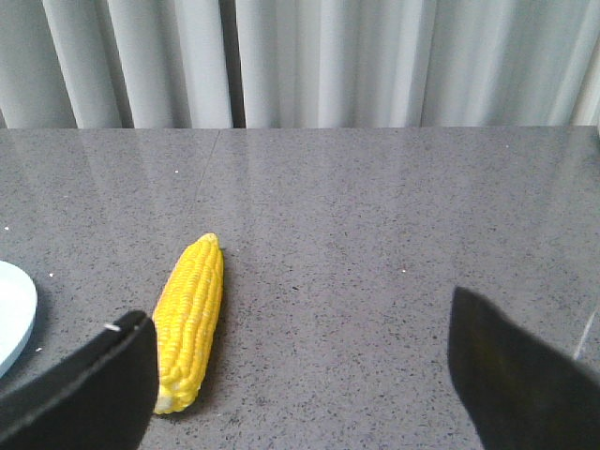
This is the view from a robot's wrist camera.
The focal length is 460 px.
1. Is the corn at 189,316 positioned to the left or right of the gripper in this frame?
left
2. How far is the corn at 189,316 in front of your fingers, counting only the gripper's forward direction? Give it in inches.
Estimated 7.4 inches.
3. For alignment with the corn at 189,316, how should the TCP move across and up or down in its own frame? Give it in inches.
Move the gripper 3.2 inches to the left and 4.5 inches down.
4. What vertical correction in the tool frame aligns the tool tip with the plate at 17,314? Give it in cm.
The gripper should go 14.3 centimeters down.
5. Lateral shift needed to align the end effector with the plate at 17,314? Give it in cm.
Close to 23.7 centimeters to the left.
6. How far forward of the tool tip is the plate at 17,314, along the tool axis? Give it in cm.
Looks like 23.4 centimeters.
